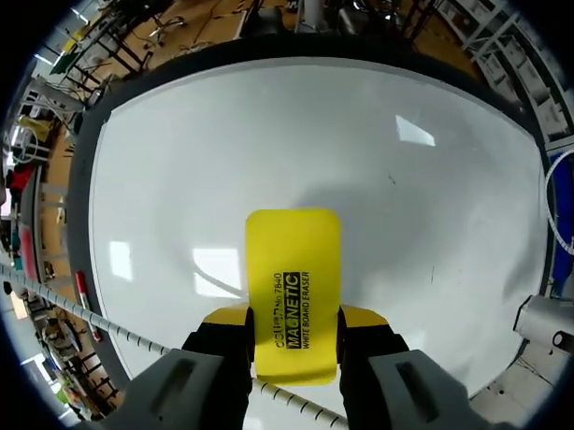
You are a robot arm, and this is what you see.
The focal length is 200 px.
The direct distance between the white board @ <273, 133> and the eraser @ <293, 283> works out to 0.133 m.
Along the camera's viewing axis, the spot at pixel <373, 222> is 0.158 m out.
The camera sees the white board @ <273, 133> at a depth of 0.168 m.
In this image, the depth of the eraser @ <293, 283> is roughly 0.091 m.
